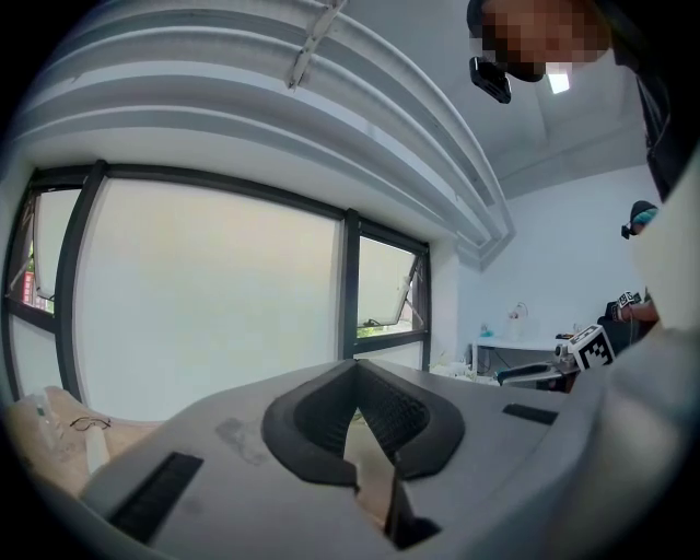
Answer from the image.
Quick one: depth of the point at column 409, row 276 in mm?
1607 millimeters
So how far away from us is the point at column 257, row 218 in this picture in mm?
792 millimeters
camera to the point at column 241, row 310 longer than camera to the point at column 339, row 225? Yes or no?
no
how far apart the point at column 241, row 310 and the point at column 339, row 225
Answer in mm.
780 millimeters
